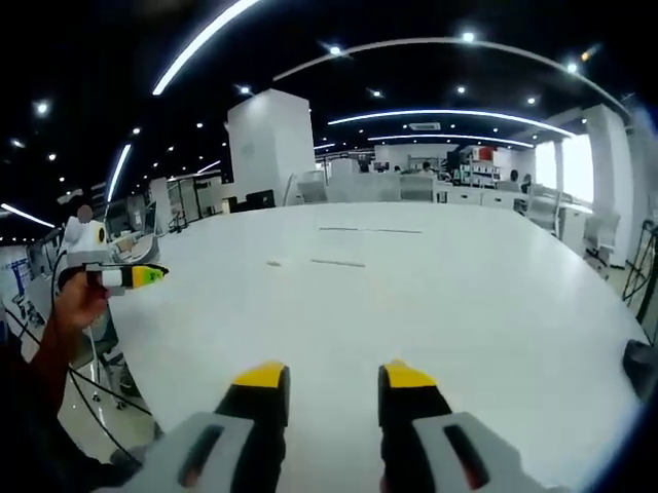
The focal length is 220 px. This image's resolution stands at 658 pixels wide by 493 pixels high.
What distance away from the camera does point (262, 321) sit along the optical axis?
23.6 centimetres

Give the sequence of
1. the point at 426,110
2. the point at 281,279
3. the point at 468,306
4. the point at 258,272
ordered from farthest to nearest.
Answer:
the point at 426,110, the point at 258,272, the point at 281,279, the point at 468,306

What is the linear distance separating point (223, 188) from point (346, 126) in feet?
12.964

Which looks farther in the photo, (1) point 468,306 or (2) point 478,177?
(2) point 478,177

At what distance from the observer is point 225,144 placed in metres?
4.419

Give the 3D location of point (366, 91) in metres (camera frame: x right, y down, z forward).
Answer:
(0.695, -3.338, 3.246)

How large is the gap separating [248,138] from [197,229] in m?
2.498

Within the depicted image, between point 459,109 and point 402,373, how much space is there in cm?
555.6

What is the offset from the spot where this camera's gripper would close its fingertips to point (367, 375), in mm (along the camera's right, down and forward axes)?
(18, 34, 26)

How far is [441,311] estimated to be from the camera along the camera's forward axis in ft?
0.701

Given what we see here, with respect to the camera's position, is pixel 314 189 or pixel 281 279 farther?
pixel 314 189

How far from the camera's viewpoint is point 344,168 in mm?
2484

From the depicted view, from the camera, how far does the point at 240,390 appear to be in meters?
0.077

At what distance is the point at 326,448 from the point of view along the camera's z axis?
9.7cm

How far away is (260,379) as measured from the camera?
3.44 inches

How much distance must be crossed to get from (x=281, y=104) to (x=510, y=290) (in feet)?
11.616

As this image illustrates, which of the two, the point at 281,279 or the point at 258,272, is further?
the point at 258,272

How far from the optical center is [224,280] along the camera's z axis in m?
0.355

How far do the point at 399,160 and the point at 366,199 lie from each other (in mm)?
4878

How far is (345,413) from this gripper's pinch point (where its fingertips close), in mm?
49

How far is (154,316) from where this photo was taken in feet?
0.819

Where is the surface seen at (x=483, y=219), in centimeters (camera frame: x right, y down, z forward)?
(54.1, -15.2, 62.1)

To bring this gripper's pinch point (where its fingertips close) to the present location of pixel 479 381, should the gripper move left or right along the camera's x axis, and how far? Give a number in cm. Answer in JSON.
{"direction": "right", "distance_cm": 10.4}

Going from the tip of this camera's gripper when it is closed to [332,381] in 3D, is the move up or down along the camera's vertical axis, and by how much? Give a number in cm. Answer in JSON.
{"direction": "down", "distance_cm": 3.8}

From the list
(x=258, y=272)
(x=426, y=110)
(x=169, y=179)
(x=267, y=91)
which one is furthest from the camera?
(x=169, y=179)

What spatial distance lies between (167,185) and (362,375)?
8113mm

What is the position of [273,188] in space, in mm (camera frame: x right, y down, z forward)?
(-828, -1075, 2960)
